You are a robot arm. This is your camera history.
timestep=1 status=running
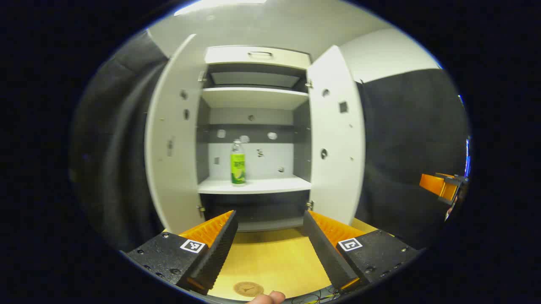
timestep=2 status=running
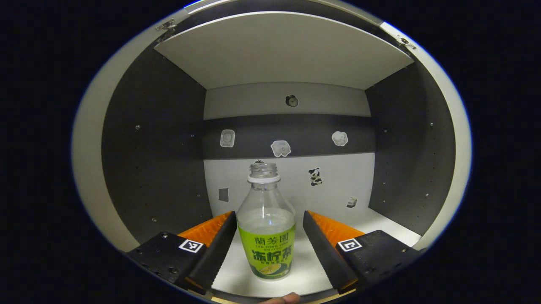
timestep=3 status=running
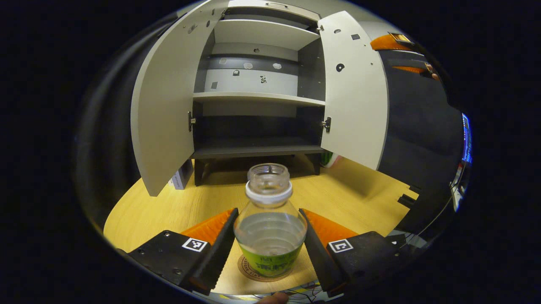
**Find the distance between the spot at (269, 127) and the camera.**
62.0 centimeters.

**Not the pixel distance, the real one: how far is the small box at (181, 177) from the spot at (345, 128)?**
53.0 centimeters.

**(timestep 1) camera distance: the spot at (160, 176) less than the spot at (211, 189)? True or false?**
True.

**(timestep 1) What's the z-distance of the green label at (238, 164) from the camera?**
51.8 centimeters.

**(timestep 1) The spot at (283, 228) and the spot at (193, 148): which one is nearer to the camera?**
The spot at (193, 148).

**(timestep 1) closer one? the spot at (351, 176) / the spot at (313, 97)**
The spot at (351, 176).

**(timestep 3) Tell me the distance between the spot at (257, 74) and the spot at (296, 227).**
70.1 centimeters.

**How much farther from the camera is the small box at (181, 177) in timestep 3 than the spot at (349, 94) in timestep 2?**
5.4 centimeters.

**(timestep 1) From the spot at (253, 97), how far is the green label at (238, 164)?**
33.1 centimeters.

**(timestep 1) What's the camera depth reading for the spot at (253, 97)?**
54.1 centimeters.

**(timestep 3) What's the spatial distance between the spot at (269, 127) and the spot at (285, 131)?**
8.3 centimeters.

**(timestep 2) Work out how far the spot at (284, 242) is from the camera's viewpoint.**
11.2 centimeters.

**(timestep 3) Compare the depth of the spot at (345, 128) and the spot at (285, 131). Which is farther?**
The spot at (285, 131).

